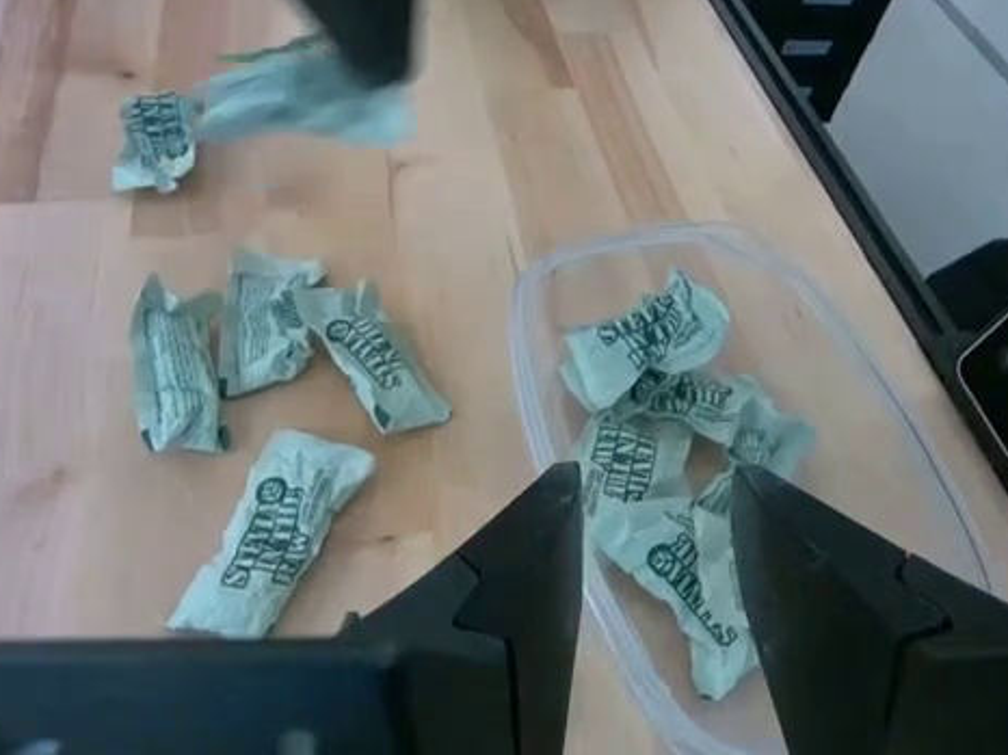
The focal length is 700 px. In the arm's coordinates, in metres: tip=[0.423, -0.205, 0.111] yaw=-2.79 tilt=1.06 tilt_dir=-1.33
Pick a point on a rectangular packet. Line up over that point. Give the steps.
Rectangular packet: at (310, 472)
Spot straight below the gripper: (567, 675)
Error right in the picture ≈ -0.075 m
Error up in the picture ≈ 0.047 m
Picture right, in the arm's axes = (cos(yaw), sin(yaw)) = (cos(-2.79), sin(-2.79)) = (-0.939, -0.344)
Picture up, in the arm's axes = (-sin(yaw), cos(yaw)) = (0.344, -0.939)
Move = error right * picture right + error up * picture up = -0.075 * (-0.939, -0.344) + 0.047 * (0.344, -0.939) = (0.087, -0.018) m
Target = tip + move = (0.423, -0.205) + (0.087, -0.018) = (0.510, -0.223) m
Distance to move = sqrt(0.087^2 + (-0.018)^2) = 0.089 m
Lined up before the move (within 0.02 m)? 0.089 >= 0.02, so no
